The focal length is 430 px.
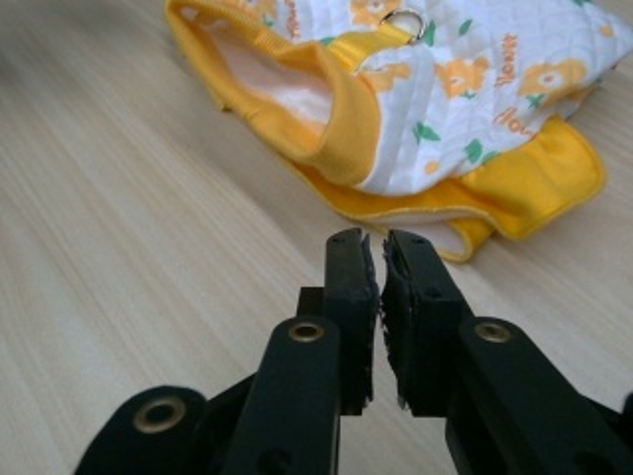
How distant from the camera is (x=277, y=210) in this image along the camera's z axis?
19.5cm

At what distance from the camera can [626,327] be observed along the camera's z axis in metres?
0.154

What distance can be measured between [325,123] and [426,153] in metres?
0.044

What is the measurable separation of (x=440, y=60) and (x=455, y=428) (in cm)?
18.3

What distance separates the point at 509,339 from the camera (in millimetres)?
64

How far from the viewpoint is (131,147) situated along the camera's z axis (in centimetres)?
22.4

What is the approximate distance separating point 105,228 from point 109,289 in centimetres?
3.2

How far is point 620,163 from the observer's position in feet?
0.624

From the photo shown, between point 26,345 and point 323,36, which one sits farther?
point 323,36

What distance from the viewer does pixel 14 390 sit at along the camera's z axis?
167 millimetres

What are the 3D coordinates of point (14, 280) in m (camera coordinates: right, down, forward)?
(-0.130, 0.018, 0.192)

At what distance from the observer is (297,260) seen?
0.182 meters

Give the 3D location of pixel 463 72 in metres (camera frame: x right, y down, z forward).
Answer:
(0.069, -0.077, 0.197)

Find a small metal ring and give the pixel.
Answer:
[406, 22]

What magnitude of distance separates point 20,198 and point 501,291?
225 mm

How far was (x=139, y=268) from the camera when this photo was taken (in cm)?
18.8

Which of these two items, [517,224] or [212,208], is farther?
[212,208]

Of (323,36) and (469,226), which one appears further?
(323,36)
